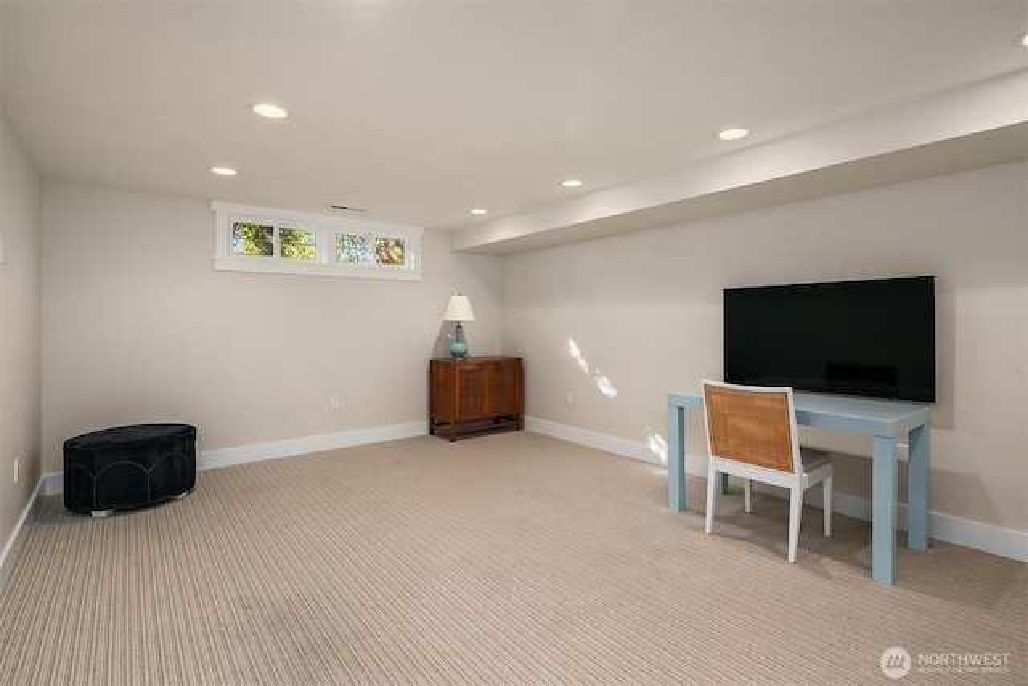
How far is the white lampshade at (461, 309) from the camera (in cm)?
563.3
